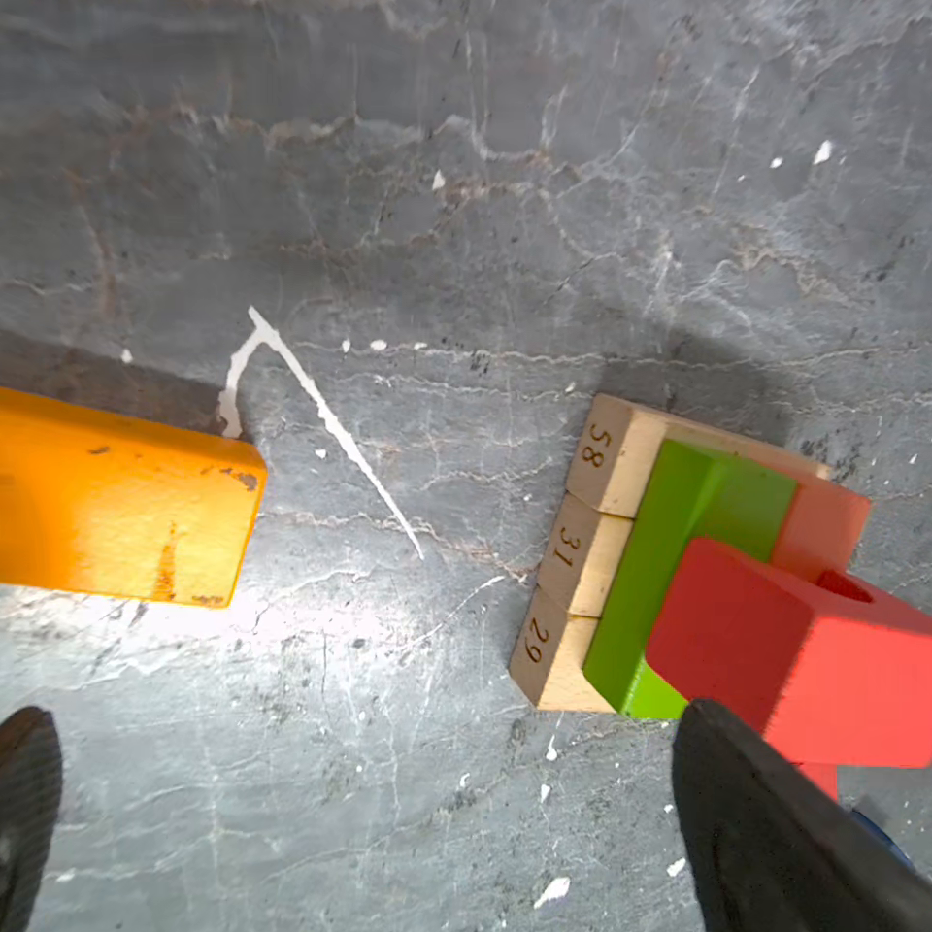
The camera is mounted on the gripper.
| TCP line-up move for the orange block @ (74, 495) (cm; count right and up as positive) | -5.0, 2.0 |
| forward distance from the gripper tips along the gripper's pointing direction to the orange block @ (74, 495) (cm) | 3.1 |
